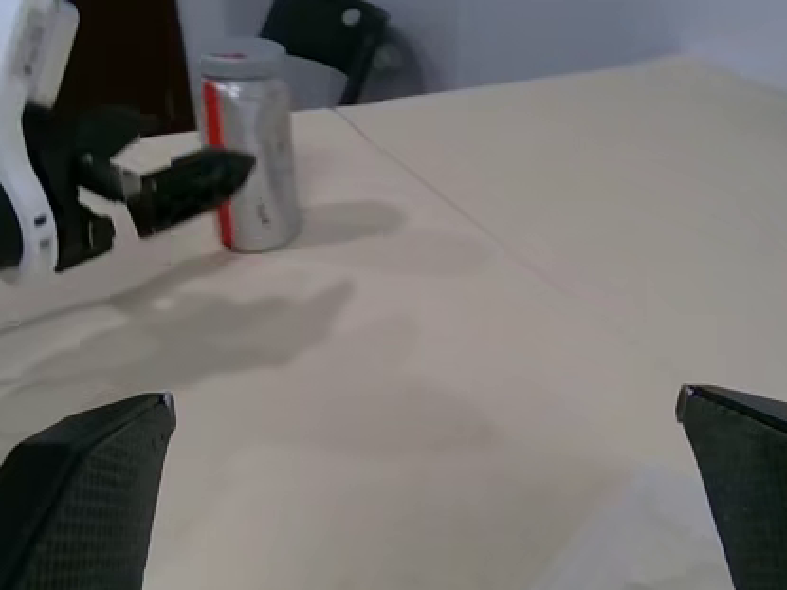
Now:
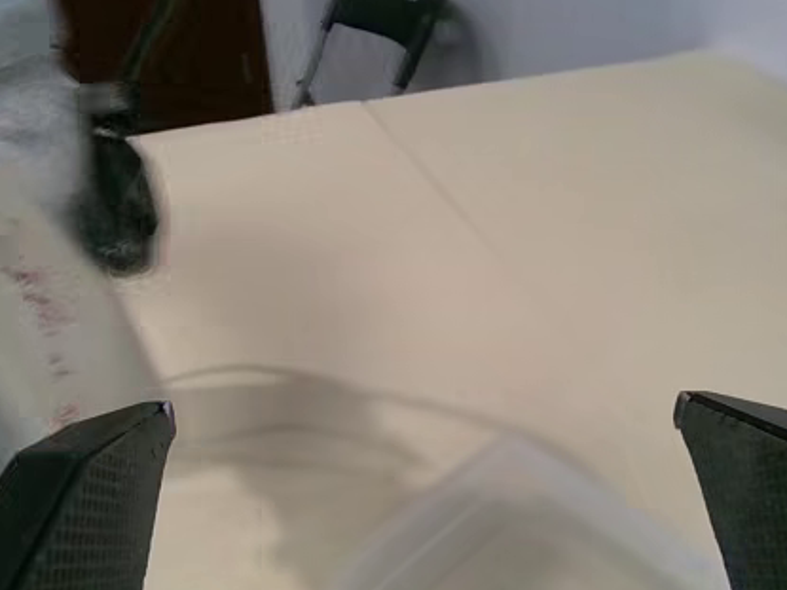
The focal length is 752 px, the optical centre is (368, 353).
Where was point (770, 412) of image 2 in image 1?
on the gripper
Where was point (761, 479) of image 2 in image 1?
on the gripper
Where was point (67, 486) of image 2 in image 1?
on the gripper
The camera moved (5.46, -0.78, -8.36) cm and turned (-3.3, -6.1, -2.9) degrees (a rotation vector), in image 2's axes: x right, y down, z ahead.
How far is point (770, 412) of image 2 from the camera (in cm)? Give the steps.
In image 1: it moves with the camera, so can't triangulate
Depth by eye ≈ 8.8 cm
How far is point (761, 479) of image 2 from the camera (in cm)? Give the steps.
In image 1: it moves with the camera, so can't triangulate
Depth by eye ≈ 8.3 cm
